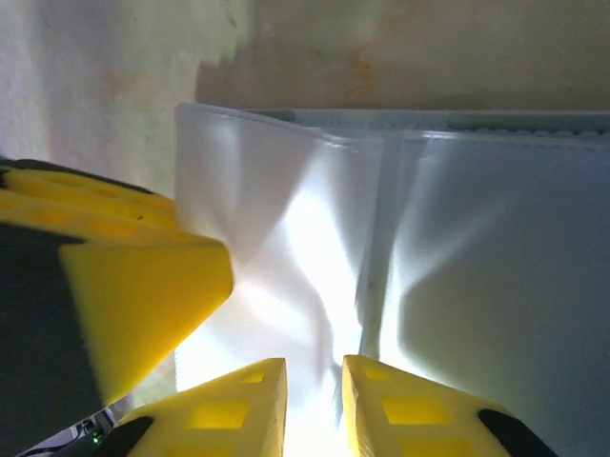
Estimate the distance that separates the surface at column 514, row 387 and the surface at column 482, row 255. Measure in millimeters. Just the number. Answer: 28
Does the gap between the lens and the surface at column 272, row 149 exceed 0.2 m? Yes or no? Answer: No.
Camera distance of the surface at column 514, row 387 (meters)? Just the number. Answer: 0.075
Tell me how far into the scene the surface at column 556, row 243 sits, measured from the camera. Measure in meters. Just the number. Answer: 0.063
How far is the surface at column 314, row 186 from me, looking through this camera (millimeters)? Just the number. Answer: 95
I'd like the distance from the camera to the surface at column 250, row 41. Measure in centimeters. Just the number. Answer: 10.7
